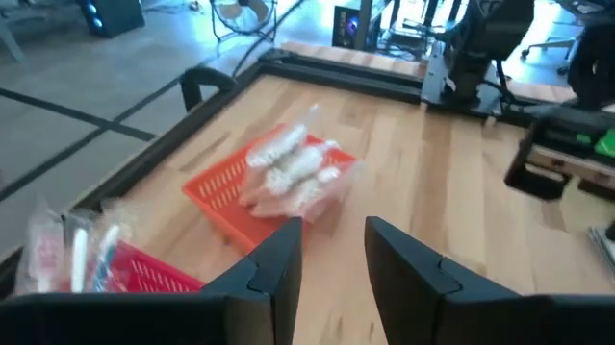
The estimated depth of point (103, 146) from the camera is 1848 mm.
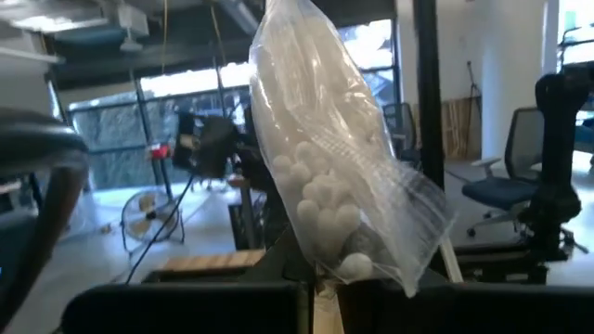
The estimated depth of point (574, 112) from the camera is 588 mm.
